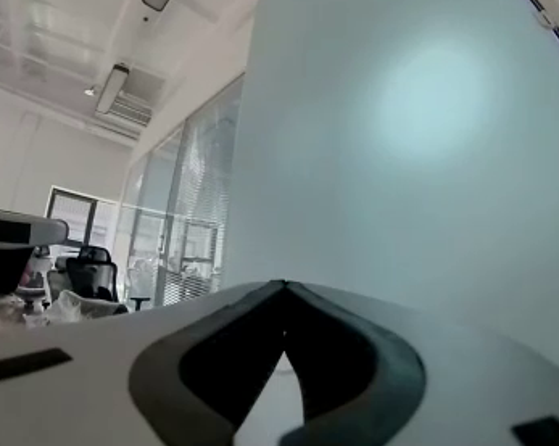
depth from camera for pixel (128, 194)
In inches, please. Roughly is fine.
From where the picture was taken, pixel (128, 194) is about 137 in away.
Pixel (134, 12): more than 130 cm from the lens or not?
yes
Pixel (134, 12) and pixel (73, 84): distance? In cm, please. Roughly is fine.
Measured in 3D, the distance from pixel (134, 12) to pixel (73, 84) is 208 cm.
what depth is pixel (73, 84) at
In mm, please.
Pixel (73, 84) appears at a camera distance of 2962 mm.
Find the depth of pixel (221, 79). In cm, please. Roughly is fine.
Pixel (221, 79) sits 175 cm from the camera.
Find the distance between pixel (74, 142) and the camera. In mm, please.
Looking through the camera, pixel (74, 142) is about 3335 mm away.
